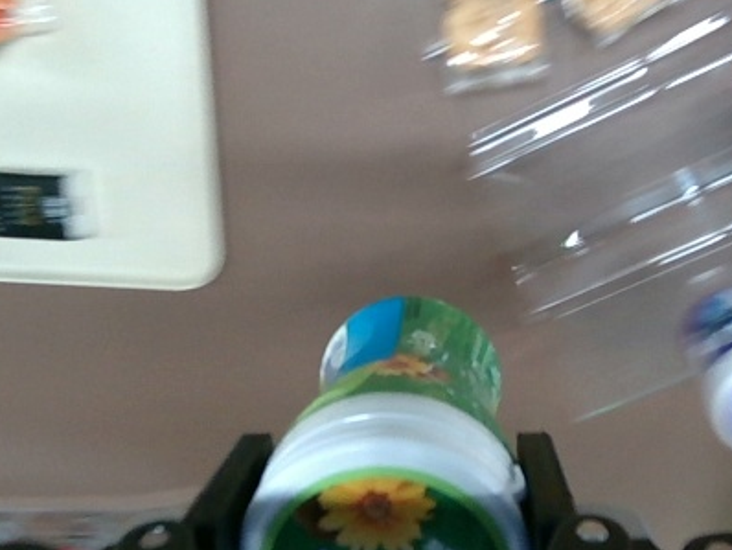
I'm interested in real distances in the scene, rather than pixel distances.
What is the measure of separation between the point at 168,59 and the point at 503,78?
0.257m

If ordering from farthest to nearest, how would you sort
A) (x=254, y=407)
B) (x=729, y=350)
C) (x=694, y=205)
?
1. (x=254, y=407)
2. (x=694, y=205)
3. (x=729, y=350)

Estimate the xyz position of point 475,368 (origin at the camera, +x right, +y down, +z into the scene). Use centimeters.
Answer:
(2.7, 2.2, 17.1)

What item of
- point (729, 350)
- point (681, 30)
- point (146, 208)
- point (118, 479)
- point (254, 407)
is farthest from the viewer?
point (118, 479)

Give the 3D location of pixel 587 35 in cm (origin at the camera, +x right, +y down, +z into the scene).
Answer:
(15.8, -17.1, 48.1)

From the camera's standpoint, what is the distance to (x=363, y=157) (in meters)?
0.546

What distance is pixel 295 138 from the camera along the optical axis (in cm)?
55.0

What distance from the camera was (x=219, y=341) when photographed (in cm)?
62.6

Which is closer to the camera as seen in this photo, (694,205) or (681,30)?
(681,30)

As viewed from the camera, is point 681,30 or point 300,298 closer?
point 681,30

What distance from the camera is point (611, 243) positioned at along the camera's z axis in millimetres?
536

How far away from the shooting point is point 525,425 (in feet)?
1.993

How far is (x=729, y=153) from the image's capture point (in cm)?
49.6

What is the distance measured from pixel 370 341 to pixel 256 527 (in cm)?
6.0

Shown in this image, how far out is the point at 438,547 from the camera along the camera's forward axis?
0.126 meters

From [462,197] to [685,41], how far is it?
0.199 metres

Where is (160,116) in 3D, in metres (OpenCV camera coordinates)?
(-0.158, -0.123, 0.560)

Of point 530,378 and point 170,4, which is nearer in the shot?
point 170,4

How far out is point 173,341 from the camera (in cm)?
63.3

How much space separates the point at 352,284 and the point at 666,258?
251 millimetres

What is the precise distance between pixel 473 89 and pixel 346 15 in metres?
0.117

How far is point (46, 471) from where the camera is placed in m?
0.706

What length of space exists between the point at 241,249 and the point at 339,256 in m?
0.080
